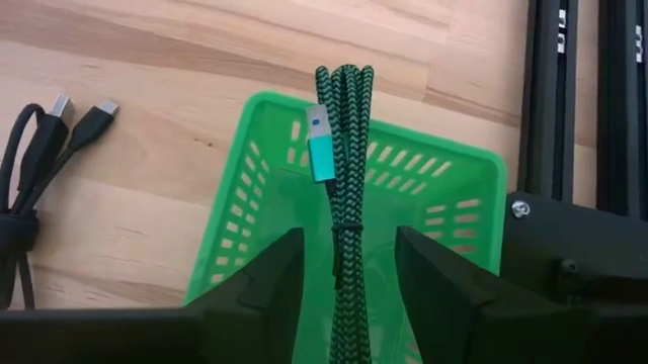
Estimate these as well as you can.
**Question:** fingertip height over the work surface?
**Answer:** 0.075 meters

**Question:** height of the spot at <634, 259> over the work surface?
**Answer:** 0.025 meters

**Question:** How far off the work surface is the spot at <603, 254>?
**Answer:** 0.026 meters

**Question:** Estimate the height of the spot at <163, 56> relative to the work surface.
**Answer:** 0.000 meters

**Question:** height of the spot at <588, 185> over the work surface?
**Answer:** 0.000 meters

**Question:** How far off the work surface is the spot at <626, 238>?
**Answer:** 0.025 meters

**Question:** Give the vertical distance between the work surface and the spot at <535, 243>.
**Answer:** 0.025 meters

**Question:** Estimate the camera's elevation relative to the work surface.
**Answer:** 0.183 meters

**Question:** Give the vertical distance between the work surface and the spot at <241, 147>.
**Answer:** 0.057 meters

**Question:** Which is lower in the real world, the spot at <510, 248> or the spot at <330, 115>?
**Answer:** the spot at <510, 248>

